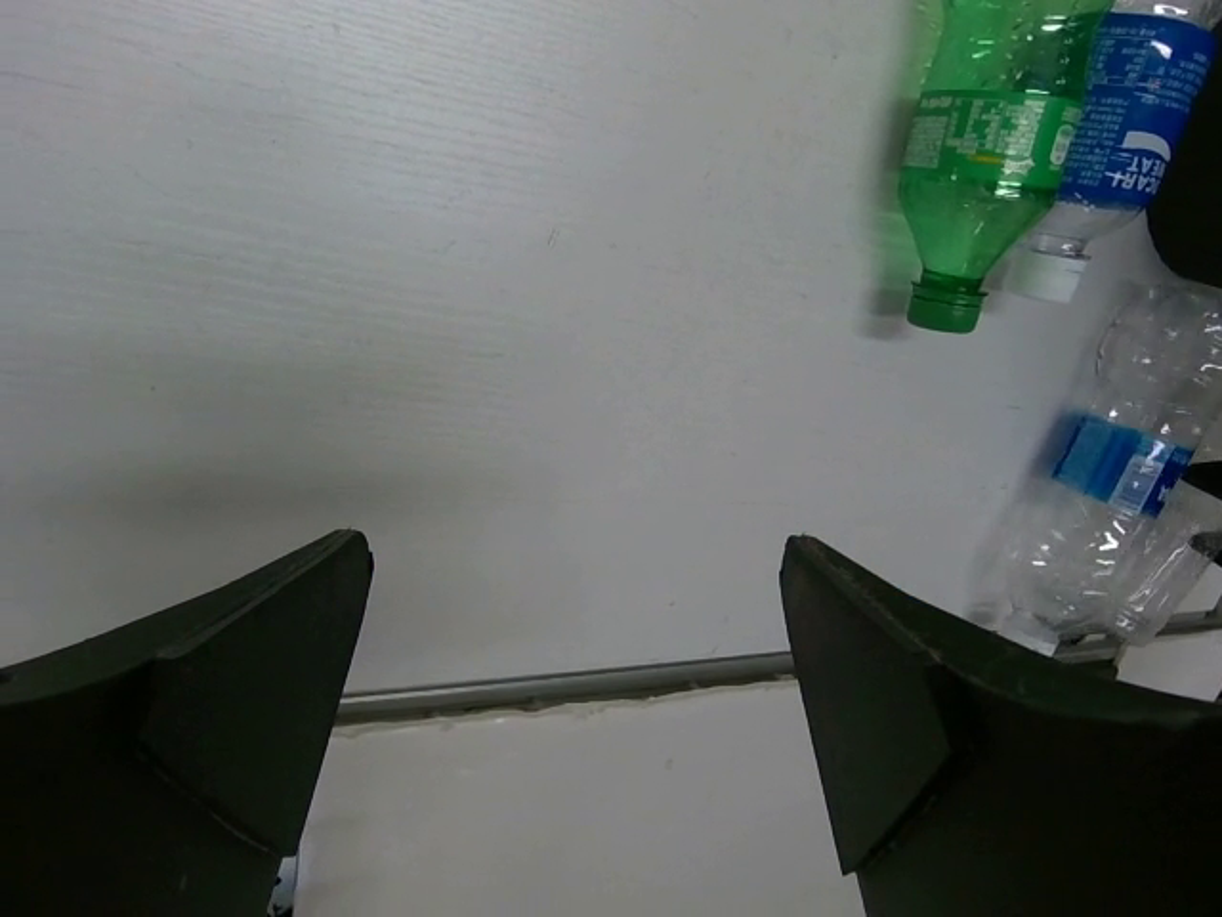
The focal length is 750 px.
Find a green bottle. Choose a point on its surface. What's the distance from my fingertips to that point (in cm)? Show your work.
Where the fingertips would meet: pixel (569, 550), depth ≈ 14.9 cm
Green bottle: pixel (999, 109), depth ≈ 28.1 cm
Forward = object depth - fingertip depth = 28.1 - 14.9 = 13.2 cm
Right of the fingertips ≈ 15.8 cm
Down from the fingertips ≈ -15.2 cm
Straight-line distance = √(forward² + right² + down²) = √(13.2² + 15.8² + (-15.2)²) = 25.6 cm
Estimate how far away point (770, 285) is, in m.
0.330
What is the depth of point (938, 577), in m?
0.462
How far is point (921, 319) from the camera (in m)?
0.333
